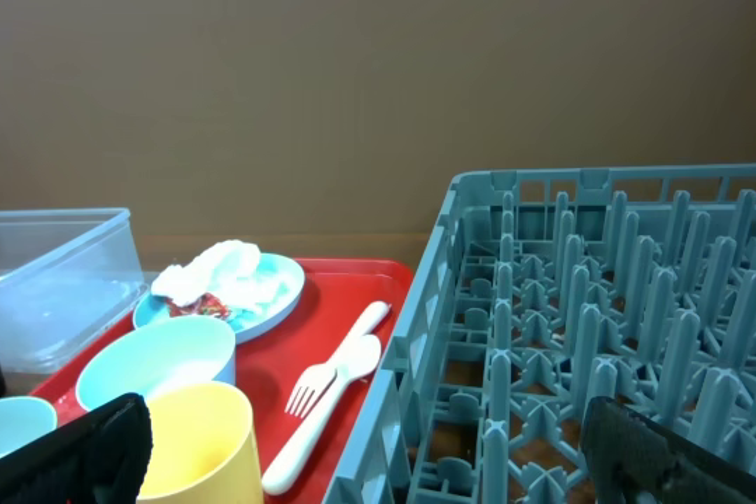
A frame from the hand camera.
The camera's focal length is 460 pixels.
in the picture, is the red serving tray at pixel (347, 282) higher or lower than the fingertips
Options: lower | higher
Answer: higher
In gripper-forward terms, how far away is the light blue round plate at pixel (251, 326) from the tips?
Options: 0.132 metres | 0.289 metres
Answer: 0.289 metres
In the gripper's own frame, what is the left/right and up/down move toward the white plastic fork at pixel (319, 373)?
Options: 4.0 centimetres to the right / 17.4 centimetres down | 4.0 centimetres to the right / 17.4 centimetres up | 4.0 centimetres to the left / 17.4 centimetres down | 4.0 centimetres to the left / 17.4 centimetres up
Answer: 4.0 centimetres to the left / 17.4 centimetres down
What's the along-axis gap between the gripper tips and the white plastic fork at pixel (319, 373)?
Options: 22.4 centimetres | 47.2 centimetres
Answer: 22.4 centimetres
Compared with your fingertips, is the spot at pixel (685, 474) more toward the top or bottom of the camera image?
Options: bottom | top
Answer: bottom
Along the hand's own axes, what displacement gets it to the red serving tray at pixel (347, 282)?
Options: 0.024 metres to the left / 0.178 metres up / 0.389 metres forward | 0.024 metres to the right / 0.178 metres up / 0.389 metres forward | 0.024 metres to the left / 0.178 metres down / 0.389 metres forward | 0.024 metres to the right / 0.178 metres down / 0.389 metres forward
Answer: 0.024 metres to the left / 0.178 metres down / 0.389 metres forward
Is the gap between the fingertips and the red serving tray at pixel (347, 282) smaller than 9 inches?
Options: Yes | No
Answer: No
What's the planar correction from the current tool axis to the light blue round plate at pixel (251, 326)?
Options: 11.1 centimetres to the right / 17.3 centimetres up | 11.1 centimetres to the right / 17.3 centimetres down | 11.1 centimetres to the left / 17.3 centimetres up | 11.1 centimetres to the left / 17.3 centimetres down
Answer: 11.1 centimetres to the left / 17.3 centimetres down
